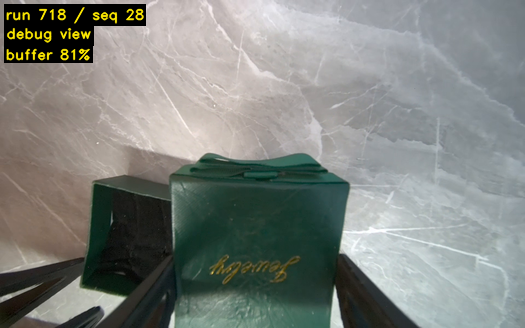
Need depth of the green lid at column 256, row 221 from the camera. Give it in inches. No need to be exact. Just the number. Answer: 3
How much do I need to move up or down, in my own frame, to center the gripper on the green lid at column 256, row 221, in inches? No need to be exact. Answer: up by 1
